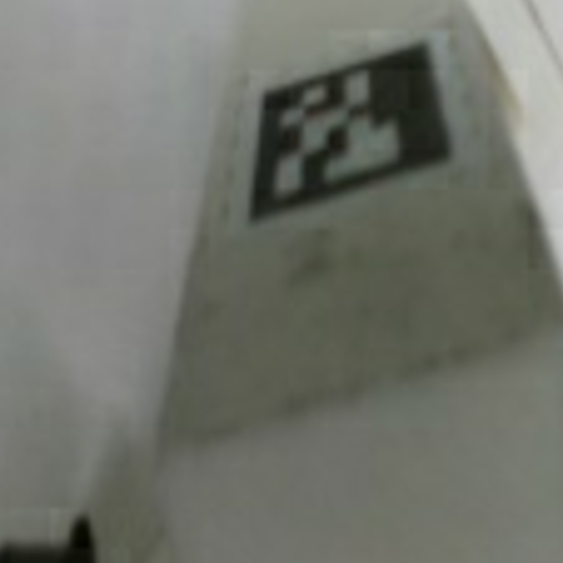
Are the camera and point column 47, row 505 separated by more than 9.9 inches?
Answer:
No
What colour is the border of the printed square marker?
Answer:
The marker's border is black.
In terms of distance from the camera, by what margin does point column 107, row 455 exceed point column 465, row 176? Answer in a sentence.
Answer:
The front-to-back separation from point column 465, row 176 back to point column 107, row 455 is 3.9 inches.
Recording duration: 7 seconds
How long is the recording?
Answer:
The recording is 7 seconds long.
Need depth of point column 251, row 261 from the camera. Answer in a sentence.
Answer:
The depth of point column 251, row 261 is 2.9 inches.
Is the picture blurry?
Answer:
Yes, it is blurry.
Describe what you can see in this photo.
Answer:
The photo is a blurry view of pale, flat surfaces at an angle. A printed black-and-white square marker sits on a greyish surface in the upper part, and a small dark object pokes in at the bottom left corner.
